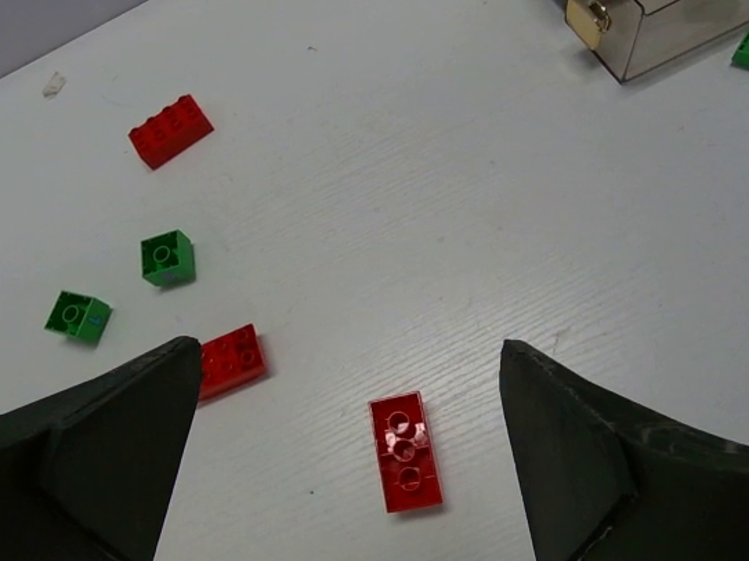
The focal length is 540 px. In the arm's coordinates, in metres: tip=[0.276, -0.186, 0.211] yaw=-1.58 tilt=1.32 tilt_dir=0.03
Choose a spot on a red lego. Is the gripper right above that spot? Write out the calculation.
Red lego: at (409, 476)
Spot straight below the gripper: (416, 450)
Error right in the image ≈ -0.005 m
Error up in the image ≈ -0.013 m
Image right, in the arm's axes = (cos(yaw), sin(yaw)) = (cos(-1.58), sin(-1.58)) = (-0.009, -1.000)
Image up, in the arm's axes = (-sin(yaw), cos(yaw)) = (1.000, -0.009)
Move = error right · image right + error up · image up = -0.005 · (-0.009, -1.000) + (-0.013) · (1.000, -0.009) = (-0.013, 0.005) m
Goal = tip + move = (0.276, -0.186) + (-0.013, 0.005) = (0.263, -0.181) m
Length of the move = √((-0.013)² + 0.005²) = 0.014 m
Lined up (within 0.02 m)? 0.014 < 0.02, so yes
